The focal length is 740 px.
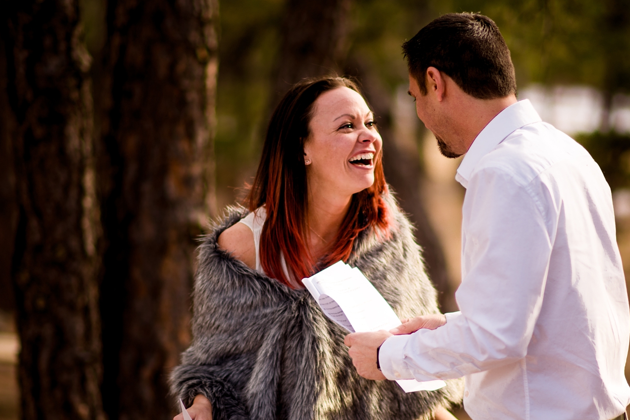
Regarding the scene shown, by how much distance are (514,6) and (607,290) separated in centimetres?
464

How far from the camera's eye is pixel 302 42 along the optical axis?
6205 millimetres

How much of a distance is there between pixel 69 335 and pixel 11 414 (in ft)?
16.1

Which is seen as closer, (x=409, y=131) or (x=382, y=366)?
(x=382, y=366)

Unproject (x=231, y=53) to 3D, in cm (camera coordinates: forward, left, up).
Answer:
(1178, 132, 247)

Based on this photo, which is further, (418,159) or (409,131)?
(409,131)

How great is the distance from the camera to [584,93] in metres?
34.4

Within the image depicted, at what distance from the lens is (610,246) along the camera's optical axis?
198cm

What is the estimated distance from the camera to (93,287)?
3.42 m

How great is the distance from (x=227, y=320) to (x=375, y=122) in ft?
3.03

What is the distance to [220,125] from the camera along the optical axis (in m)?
15.6

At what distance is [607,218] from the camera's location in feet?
6.53

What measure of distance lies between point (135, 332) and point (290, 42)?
131 inches

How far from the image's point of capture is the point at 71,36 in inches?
128

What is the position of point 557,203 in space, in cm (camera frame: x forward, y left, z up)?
(183, -60, 2)

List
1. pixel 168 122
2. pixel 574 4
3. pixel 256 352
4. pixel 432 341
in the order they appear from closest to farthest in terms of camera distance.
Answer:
pixel 432 341, pixel 256 352, pixel 168 122, pixel 574 4

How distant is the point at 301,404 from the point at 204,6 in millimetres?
2157

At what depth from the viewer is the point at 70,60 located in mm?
3261

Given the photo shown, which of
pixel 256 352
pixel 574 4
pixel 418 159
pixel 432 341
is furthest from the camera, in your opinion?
pixel 418 159

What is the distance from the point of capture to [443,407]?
104 inches

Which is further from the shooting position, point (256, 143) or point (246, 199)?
point (256, 143)

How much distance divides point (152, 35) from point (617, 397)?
105 inches

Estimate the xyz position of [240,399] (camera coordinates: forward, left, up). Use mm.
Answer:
(2415, 247, -629)
